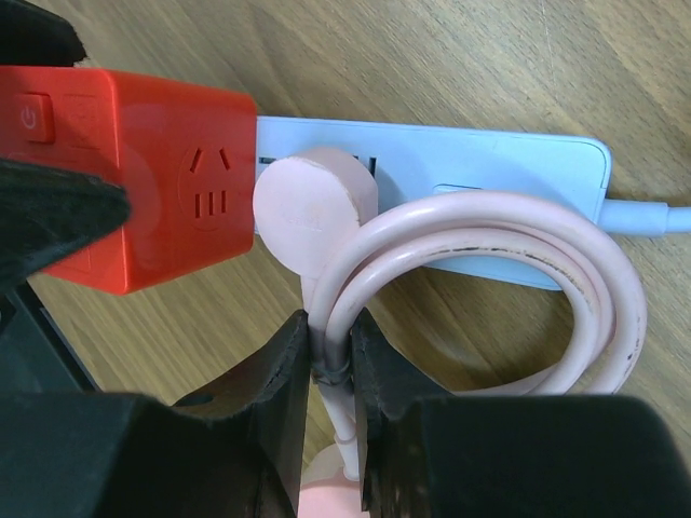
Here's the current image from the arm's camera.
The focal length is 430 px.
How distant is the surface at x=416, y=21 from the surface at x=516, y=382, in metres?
0.13
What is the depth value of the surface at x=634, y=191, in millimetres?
133
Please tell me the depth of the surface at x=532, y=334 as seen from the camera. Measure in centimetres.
16
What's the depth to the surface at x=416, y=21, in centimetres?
15
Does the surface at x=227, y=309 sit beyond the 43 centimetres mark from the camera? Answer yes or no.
No.
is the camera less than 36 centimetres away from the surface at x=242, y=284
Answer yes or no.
Yes.
